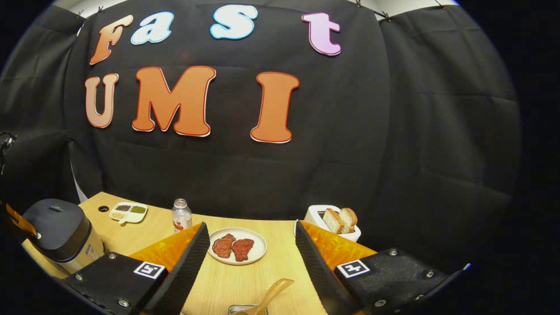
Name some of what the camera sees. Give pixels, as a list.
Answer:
- spoon [261, 306]

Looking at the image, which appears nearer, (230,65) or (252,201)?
(230,65)

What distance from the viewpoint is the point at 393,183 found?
68.2 cm

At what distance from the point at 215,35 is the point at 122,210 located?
3.015ft

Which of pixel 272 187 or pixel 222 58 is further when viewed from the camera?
pixel 272 187

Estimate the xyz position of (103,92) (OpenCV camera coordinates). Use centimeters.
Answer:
(-79.0, -32.2, 46.7)

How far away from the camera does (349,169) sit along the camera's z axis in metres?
0.79

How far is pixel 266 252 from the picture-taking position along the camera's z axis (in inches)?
20.98

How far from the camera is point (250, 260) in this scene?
0.46 meters

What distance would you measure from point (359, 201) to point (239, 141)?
0.66m

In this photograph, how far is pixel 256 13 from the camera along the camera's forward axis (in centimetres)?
51.6

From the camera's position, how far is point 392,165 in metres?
0.70

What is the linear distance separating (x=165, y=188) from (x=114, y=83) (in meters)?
0.60

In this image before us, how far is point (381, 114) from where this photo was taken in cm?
74.1

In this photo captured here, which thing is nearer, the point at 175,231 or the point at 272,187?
the point at 175,231

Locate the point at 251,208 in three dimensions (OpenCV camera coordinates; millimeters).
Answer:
(-117, 257, 761)

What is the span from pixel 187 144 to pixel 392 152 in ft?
2.88

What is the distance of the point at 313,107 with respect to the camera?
0.68m
